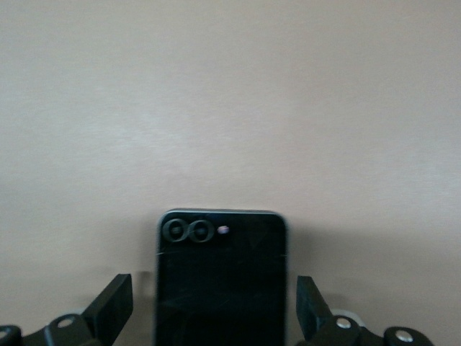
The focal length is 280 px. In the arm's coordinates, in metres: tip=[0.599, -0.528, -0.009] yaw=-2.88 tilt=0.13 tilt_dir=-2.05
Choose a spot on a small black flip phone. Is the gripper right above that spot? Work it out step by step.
Small black flip phone: at (220, 282)
Spot straight below the gripper: (215, 281)
Offset right in the image ≈ 0.003 m
Offset up in the image ≈ 0.006 m
Image right, in the arm's axes = (cos(yaw), sin(yaw)) = (cos(-2.88), sin(-2.88)) = (-0.966, -0.259)
Image up, in the arm's axes = (-sin(yaw), cos(yaw)) = (0.259, -0.966)
Move = offset right * image right + offset up * image up = 0.003 * (-0.966, -0.259) + 0.006 * (0.259, -0.966) = (-0.001, -0.007) m
New position = tip + move = (0.599, -0.528) + (-0.001, -0.007) = (0.598, -0.535) m
Length of the move = sqrt((-0.001)^2 + (-0.007)^2) = 0.007 m
Lined up (within 0.02 m)? 0.007 < 0.02, so yes
